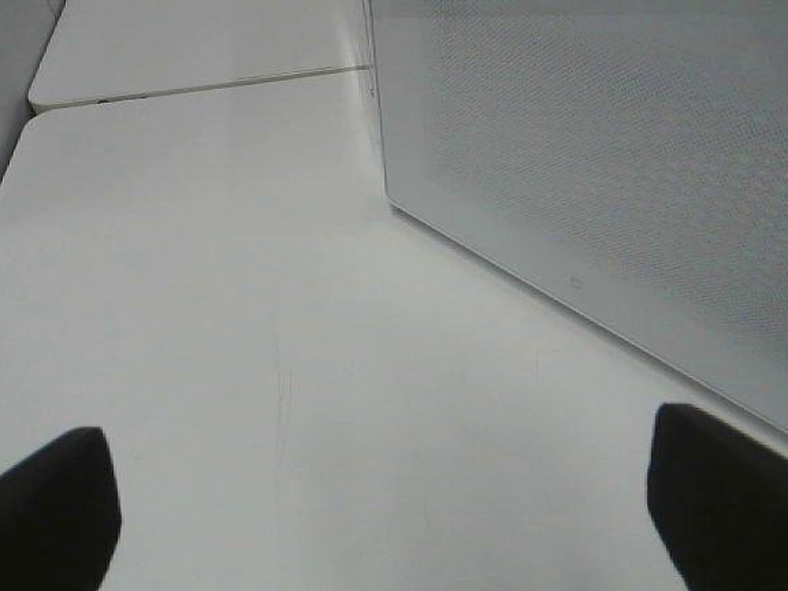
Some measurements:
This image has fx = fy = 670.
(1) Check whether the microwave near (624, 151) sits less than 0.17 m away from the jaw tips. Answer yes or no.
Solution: No
